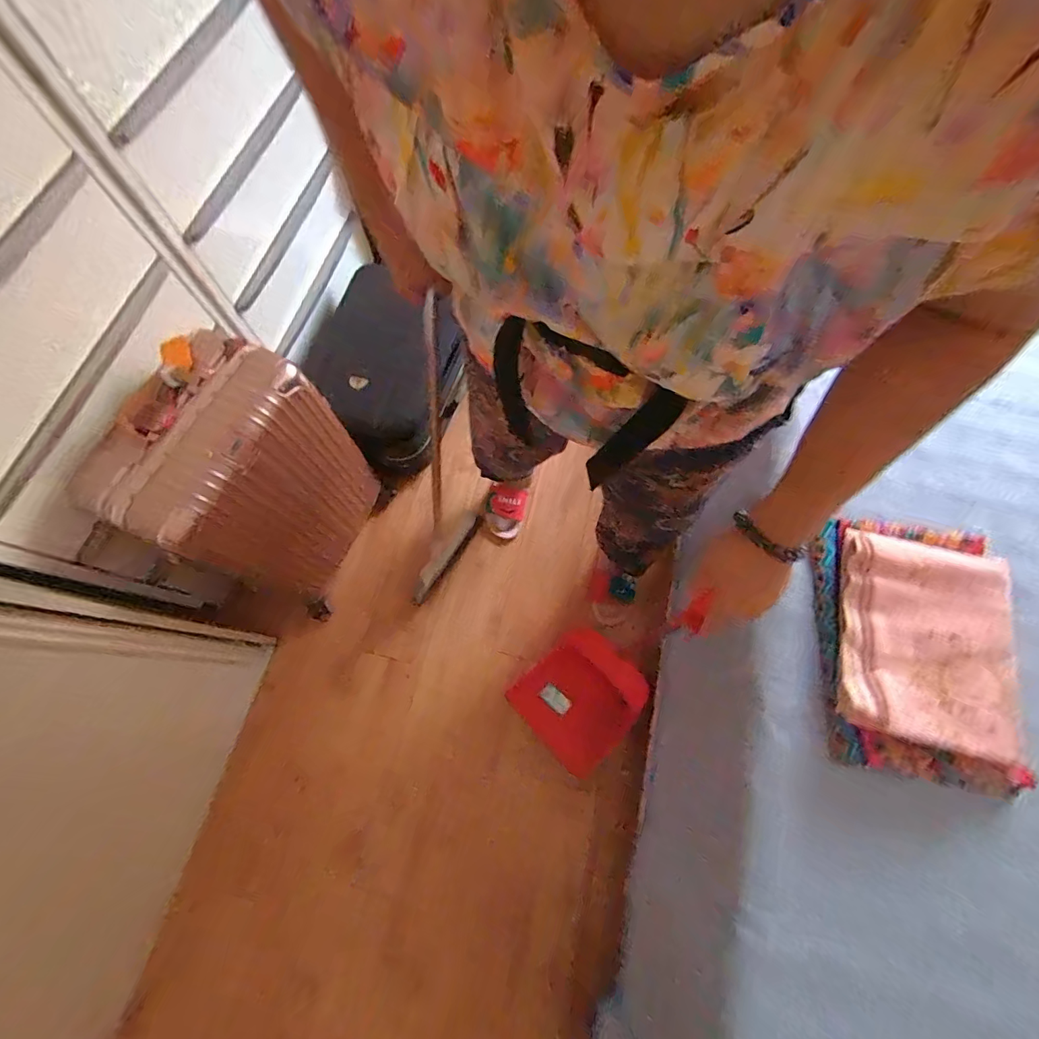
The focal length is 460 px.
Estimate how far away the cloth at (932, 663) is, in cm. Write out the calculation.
Endpoints: (847, 528), (1021, 765)
Physical size ≈ 43.9 cm
Apparent size = √((1021 - 847)² + (765 - 528)²) = 294 px
Depth = focal length · physical size / apparent size = 460 · 43.9 / 294 = 68.7 cm
